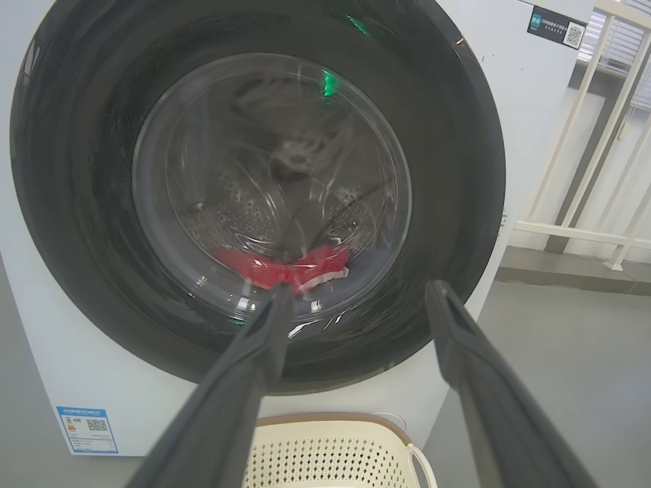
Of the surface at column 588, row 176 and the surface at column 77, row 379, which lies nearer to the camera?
the surface at column 77, row 379
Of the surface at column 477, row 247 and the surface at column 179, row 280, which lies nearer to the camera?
the surface at column 477, row 247
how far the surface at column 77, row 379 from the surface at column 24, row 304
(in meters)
0.126m
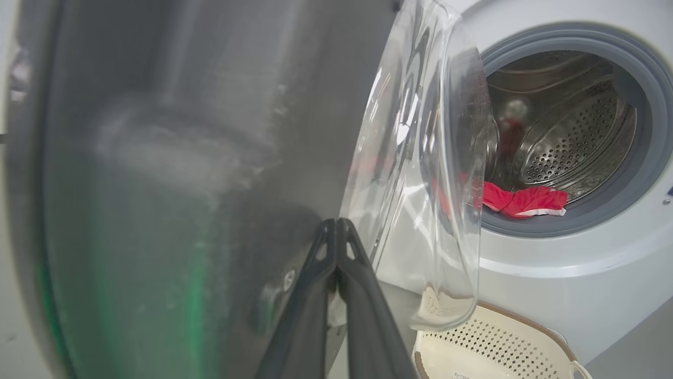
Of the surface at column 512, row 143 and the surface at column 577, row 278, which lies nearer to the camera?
the surface at column 577, row 278
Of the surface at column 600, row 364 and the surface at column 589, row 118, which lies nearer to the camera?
the surface at column 600, row 364
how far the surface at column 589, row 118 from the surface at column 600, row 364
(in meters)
0.531m
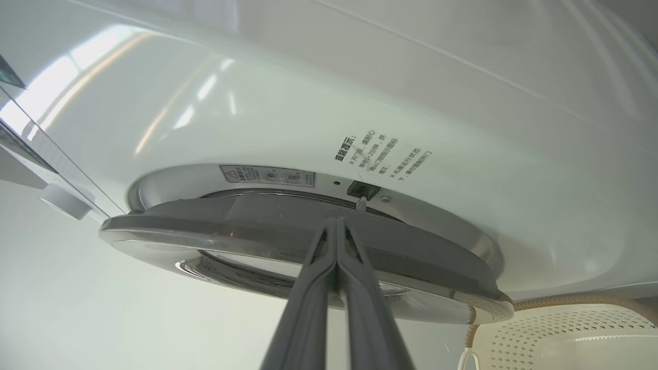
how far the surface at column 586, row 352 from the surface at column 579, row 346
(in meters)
0.012m
